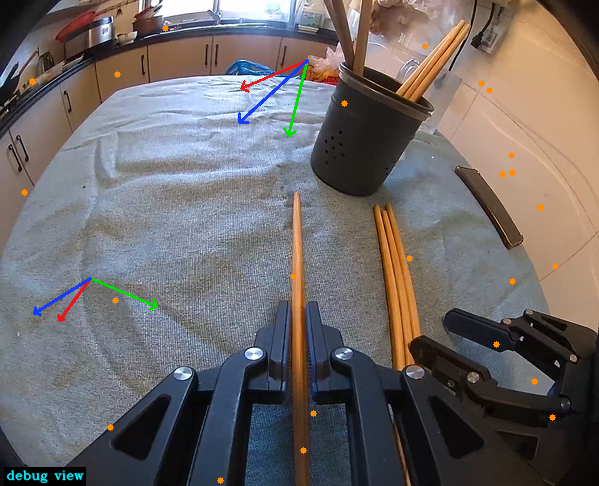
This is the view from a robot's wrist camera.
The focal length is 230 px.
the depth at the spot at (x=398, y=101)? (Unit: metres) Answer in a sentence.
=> The spot at (x=398, y=101) sits 0.119 m from the camera.
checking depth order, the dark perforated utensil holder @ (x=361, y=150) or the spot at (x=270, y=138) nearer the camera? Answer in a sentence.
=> Of the dark perforated utensil holder @ (x=361, y=150) and the spot at (x=270, y=138), the camera is closer to the dark perforated utensil holder @ (x=361, y=150).
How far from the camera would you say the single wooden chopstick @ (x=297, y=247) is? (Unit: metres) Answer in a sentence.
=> The depth of the single wooden chopstick @ (x=297, y=247) is 0.152 m.
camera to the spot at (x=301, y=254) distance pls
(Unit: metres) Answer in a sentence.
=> Along the camera's viewing axis, the spot at (x=301, y=254) is 0.150 m out.
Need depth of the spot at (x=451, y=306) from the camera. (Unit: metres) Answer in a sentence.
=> In camera coordinates, the spot at (x=451, y=306) has a depth of 0.156 m.
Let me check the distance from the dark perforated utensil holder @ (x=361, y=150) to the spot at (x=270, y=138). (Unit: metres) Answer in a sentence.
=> The spot at (x=270, y=138) lies at a distance from the dark perforated utensil holder @ (x=361, y=150) of about 0.109 m.
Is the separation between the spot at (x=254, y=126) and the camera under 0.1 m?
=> no
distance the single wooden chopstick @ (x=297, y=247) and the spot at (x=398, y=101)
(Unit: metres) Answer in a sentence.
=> Taking depth into account, the single wooden chopstick @ (x=297, y=247) and the spot at (x=398, y=101) are 0.123 m apart.
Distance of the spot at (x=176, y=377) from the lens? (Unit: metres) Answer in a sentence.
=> Measured from the camera, the spot at (x=176, y=377) is 0.062 m away.
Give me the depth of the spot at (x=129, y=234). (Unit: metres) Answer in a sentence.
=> The z-distance from the camera to the spot at (x=129, y=234) is 0.132 m.
